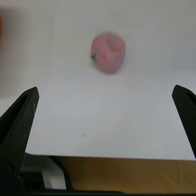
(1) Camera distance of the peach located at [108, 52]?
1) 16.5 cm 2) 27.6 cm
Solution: 2) 27.6 cm
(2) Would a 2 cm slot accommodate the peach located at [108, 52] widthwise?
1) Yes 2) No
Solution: 2) No
